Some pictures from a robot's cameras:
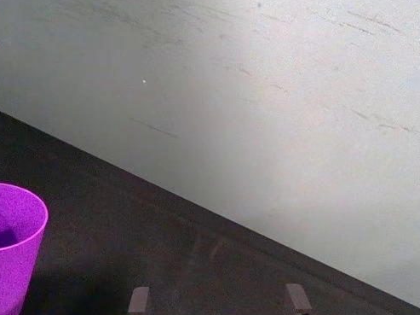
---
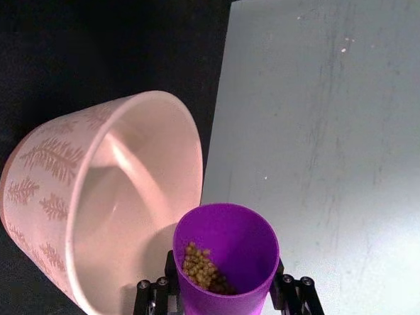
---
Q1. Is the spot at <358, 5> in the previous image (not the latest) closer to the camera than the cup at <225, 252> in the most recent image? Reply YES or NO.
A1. NO

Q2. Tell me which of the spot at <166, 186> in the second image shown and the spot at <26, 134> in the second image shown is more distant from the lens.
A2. The spot at <166, 186> in the second image shown

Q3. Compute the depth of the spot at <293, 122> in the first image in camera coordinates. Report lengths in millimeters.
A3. About 665 millimetres

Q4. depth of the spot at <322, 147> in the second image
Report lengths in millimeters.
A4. About 660 millimetres

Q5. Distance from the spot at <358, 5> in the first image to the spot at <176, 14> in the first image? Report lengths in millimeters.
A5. About 323 millimetres

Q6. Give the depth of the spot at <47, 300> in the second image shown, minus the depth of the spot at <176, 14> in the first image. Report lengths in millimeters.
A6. -460 millimetres

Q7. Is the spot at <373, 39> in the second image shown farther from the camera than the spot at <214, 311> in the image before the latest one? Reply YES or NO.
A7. YES

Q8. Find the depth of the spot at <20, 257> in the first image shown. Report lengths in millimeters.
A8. About 177 millimetres

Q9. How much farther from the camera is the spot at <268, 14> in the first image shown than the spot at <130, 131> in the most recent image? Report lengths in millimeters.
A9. 413 millimetres

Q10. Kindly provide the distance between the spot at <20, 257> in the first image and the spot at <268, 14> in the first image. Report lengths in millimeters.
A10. About 579 millimetres

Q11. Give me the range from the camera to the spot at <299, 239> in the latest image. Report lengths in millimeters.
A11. About 659 millimetres

